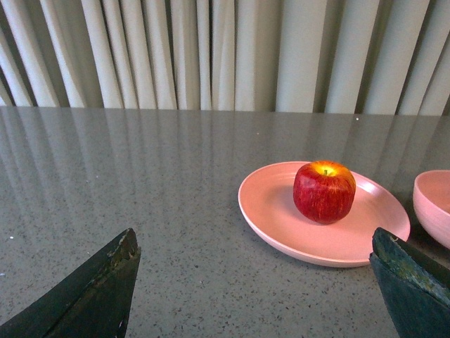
narrower than 50 mm, the apple? Answer yes or no.
no
how far away is the apple from the camera in this shot
A rough figure will do.
about 303 mm
